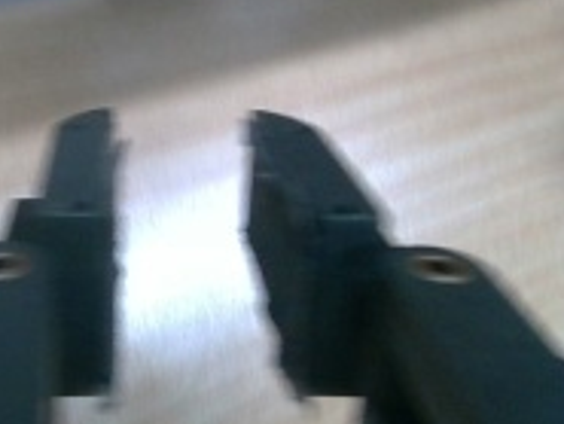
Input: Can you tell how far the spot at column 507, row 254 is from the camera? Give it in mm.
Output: Its depth is about 186 mm.
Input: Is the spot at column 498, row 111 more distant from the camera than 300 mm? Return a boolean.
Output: false
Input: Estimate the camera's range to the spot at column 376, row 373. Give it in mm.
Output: Estimated at 82 mm.
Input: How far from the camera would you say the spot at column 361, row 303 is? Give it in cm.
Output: Depth: 8.5 cm.
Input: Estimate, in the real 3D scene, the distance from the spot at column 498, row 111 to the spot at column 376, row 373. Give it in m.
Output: Looks like 0.147 m.
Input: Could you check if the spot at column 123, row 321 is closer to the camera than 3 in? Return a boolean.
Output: false
